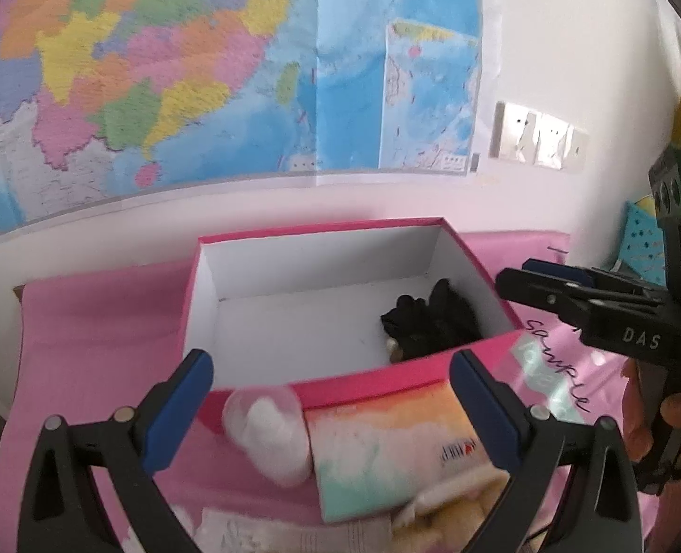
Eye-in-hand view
How far from the camera would you say point <185, 53> is?
A. 197 mm
B. 94 mm
Answer:
A
What is the distance between the camera and point <424, 464>?
A. 537 mm
B. 969 mm
C. 297 mm
D. 165 mm
Answer:
D
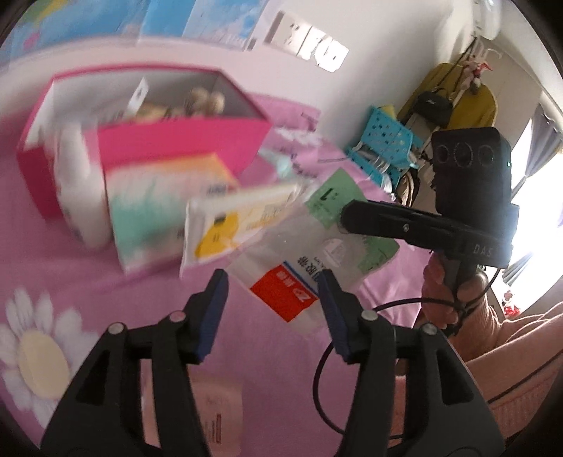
How far from the camera would you say point <283, 294> is?
A. 140 mm
B. 240 mm
Answer:
A
What is the distance between the camera and point <230, 258>?
A. 1422 mm
B. 394 mm
C. 207 mm
D. 748 mm
Answer:
C
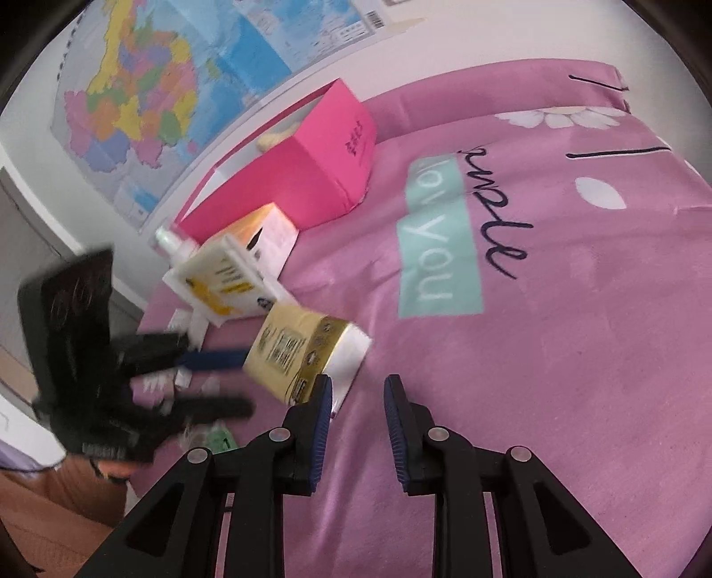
How far from the camera would you say point <542, 423> is?
A. 184 mm
B. 87 mm
C. 390 mm
Answer:
B
What is the distance between the camera and point <396, 486>?
A. 159 mm
B. 105 mm
Answer:
B
